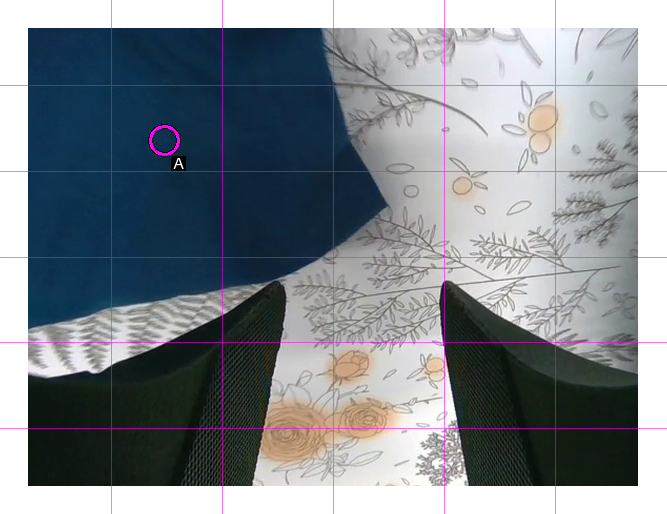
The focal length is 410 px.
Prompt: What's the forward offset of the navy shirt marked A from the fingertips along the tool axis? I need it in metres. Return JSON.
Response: {"value_m": 0.047}

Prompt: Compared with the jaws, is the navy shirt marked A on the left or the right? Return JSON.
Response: {"value": "left"}

